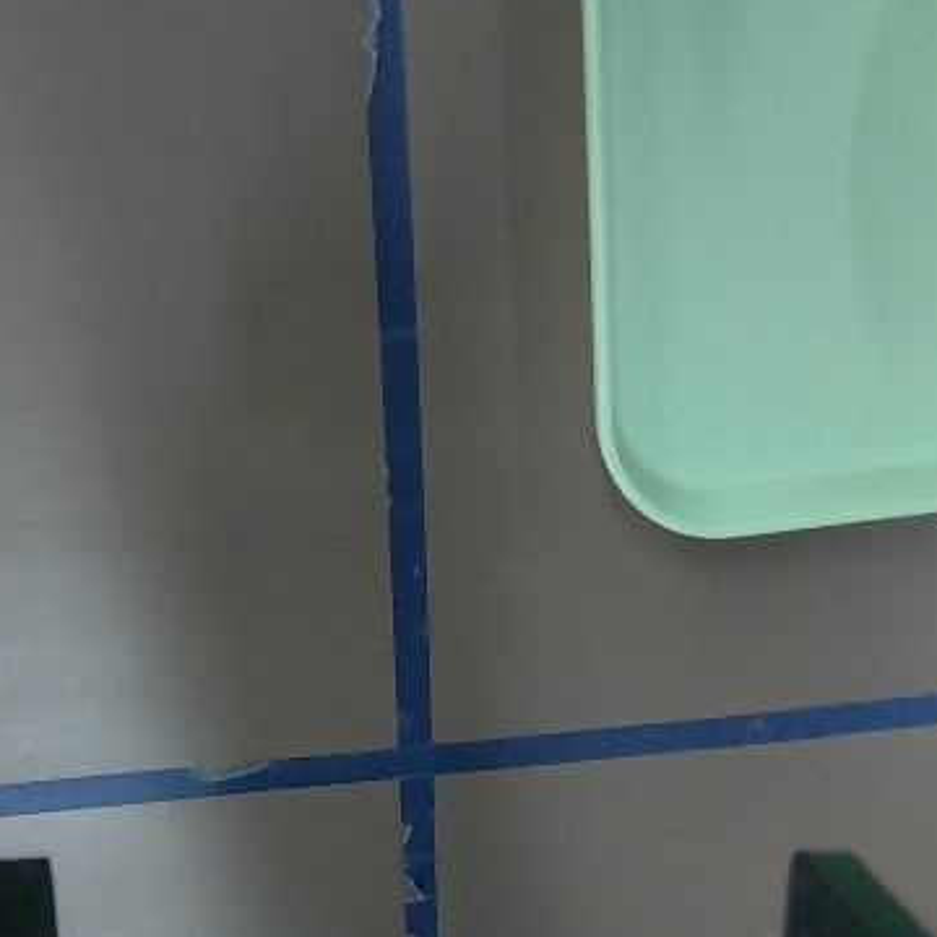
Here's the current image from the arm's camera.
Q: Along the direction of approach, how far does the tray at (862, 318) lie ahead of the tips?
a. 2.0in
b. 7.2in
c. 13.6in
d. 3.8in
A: b. 7.2in
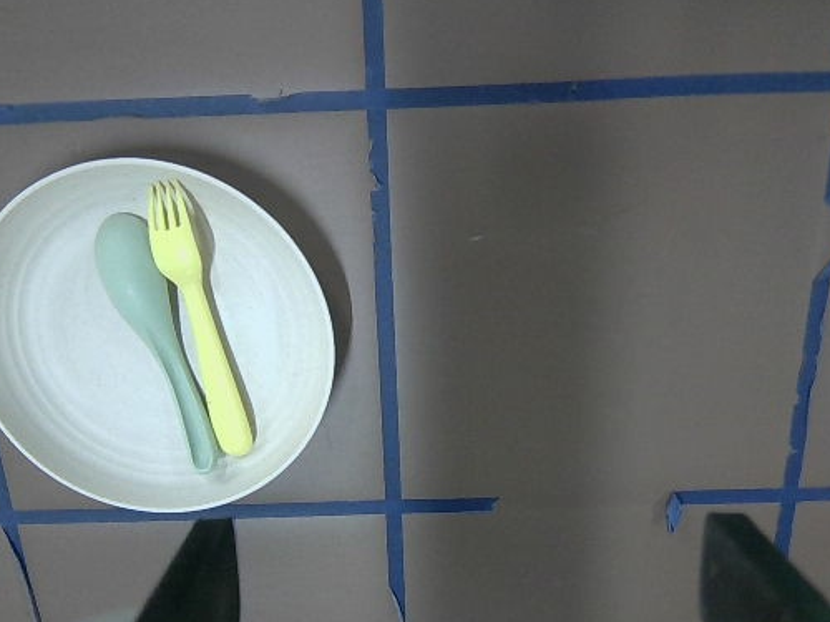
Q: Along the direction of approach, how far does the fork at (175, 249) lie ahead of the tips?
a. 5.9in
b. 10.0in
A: b. 10.0in
